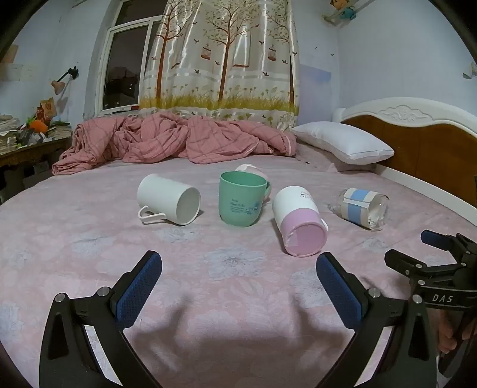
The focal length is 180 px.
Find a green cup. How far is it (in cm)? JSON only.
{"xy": [242, 190], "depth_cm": 30.9}
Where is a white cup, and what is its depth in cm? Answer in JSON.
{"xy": [171, 200], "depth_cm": 29.7}
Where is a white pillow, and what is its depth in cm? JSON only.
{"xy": [351, 144], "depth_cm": 73.3}
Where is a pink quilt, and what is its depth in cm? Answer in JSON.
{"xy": [201, 139], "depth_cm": 98.9}
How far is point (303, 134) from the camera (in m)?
1.110
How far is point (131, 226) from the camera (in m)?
0.291
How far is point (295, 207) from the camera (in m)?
0.259
